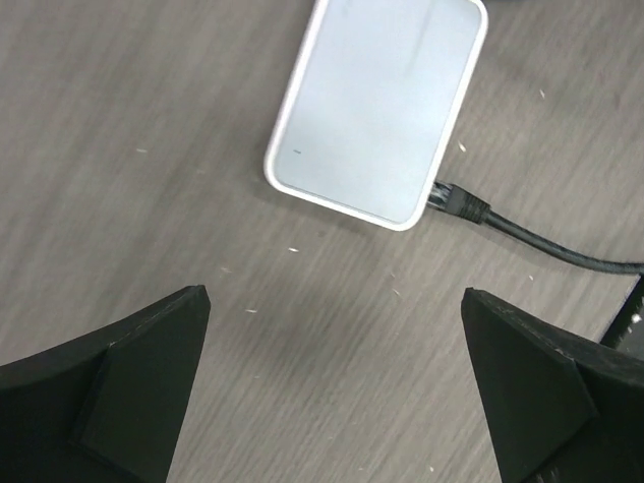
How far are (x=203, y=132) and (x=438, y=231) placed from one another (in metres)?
0.120

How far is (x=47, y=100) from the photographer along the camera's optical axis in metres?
0.186

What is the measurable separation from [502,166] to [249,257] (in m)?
0.132

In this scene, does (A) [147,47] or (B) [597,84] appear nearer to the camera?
(A) [147,47]

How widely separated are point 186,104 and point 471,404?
0.674ft

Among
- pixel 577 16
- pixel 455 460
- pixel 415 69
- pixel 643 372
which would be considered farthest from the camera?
pixel 455 460

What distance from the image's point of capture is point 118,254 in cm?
19.7

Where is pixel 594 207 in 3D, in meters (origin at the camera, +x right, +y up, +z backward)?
(0.145, 0.018, -0.225)

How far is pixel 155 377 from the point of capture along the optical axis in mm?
110

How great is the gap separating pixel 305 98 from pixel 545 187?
0.434 ft

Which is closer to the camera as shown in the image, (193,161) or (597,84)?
(193,161)

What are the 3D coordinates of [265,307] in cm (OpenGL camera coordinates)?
(-2.7, -3.1, -20.9)

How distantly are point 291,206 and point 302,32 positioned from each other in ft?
0.255

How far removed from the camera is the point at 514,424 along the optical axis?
0.104 metres

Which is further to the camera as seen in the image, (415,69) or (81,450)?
(415,69)

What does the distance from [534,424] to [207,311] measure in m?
0.106

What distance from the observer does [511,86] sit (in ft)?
0.692

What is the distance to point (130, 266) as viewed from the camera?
0.652 ft

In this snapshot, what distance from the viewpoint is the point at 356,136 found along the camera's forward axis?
18.2cm

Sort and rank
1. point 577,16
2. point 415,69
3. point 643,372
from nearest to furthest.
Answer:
point 643,372, point 415,69, point 577,16

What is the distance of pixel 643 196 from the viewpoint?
0.750 ft

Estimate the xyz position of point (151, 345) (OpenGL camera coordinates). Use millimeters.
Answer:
(-41, -25, -107)

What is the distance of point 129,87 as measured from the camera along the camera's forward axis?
0.189m
